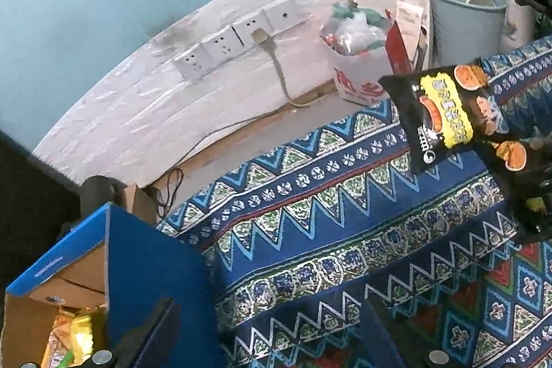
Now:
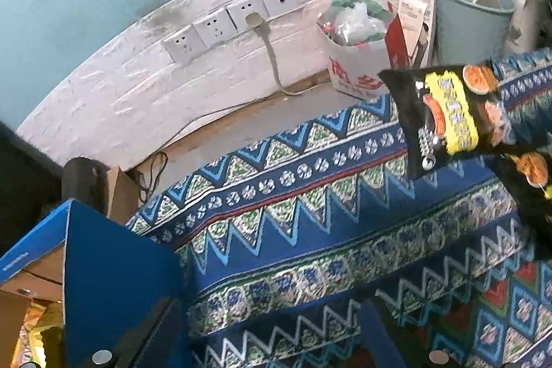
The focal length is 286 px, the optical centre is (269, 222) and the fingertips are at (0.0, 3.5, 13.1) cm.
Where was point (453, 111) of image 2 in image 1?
[447, 108]
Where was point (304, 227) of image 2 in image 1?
[321, 223]
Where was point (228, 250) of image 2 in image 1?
[252, 247]
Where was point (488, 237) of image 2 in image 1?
[488, 221]
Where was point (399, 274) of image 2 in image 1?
[409, 260]
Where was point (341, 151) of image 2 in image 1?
[350, 153]
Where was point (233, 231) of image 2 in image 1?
[256, 230]
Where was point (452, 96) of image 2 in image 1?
[446, 94]
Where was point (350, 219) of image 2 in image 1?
[362, 213]
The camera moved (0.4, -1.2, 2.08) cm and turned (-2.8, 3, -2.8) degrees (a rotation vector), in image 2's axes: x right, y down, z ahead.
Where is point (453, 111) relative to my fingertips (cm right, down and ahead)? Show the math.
Match in image 1: (447, 108)
Lens distortion: too large to triangulate
Depth: about 16.5 cm
Right of the camera: about 13.4 cm
Down from the camera: about -8.1 cm
From the fingertips = (right, down, depth) - fingertips = (13.4, -8.1, 16.5) - (0.0, 3.5, 13.1) = (13.4, -11.6, 3.4) cm
Would the fingertips close on that exact spot? no
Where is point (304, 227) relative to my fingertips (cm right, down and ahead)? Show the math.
Match in image 1: (321, 223)
Lens distortion: small
Without the rotation = (321, 223) rotated by (2.8, -3, 2.8) degrees = (306, 211)
Shift in y = 211 - 227 = -16 px
Pixels from centre = 211 - 222 = -11 px
Depth = (focal length * move down - pixels from centre * move ahead) / shift = (286 * (-1.2) - (-11) * 2.08) / (-16) = (-343.2 - (-22.88)) / (-16) = -320.32 / (-16) = 20.0 cm
Right of the camera = (x - centre x) * depth / focal length = (304 - 269) * 20.0 / 286 = 2.4 cm
Down from the camera = (y - centre y) * depth / focal length = (227 - 222) * 20.0 / 286 = 0.3 cm
From the fingertips = (right, down, depth) - fingertips = (2.4, 0.3, 20.0) - (0.0, 3.5, 13.1) = (2.4, -3.2, 6.9) cm
Would the fingertips close on that exact spot? no
